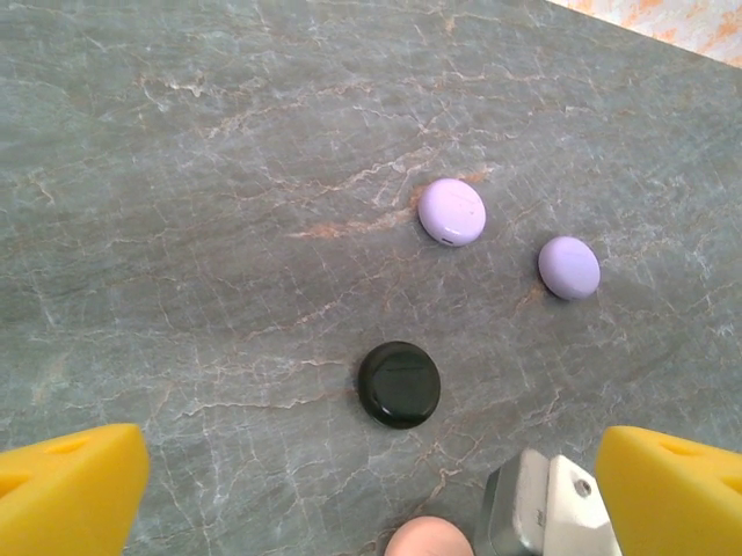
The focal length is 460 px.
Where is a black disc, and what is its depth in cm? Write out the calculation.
Position in the image: (399, 385)
Edges: (398, 341), (398, 429)
Span in pixels = 429 - 341 = 88 px
Actual span ≈ 4.8 cm
Distance from the camera = focal length * actual span / span in pixels = 460 * 4.8 / 88 = 25.1 cm
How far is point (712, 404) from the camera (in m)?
0.36
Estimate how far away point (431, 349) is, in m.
0.29
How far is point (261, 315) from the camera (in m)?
0.26
